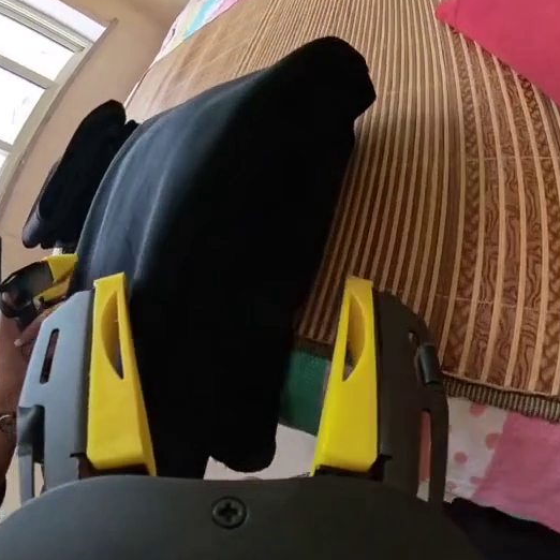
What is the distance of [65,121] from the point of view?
1063mm

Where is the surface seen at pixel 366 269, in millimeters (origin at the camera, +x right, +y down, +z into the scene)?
(51, -6, 175)

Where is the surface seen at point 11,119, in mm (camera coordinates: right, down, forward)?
(-1351, -860, 1010)

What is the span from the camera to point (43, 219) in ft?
1.464

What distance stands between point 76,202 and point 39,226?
91mm

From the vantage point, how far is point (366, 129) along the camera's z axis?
0.210 meters

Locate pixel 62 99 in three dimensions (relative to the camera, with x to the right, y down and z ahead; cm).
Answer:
(-99.5, -88.2, 102.7)

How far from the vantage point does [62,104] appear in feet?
3.387

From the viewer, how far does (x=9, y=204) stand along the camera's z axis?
0.952 metres

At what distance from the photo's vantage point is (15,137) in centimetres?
102.5

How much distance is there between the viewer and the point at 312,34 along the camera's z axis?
0.312 metres

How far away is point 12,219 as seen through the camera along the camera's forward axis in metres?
0.974

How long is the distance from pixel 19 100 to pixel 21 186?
57.7 centimetres

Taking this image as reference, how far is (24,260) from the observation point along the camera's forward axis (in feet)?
3.396
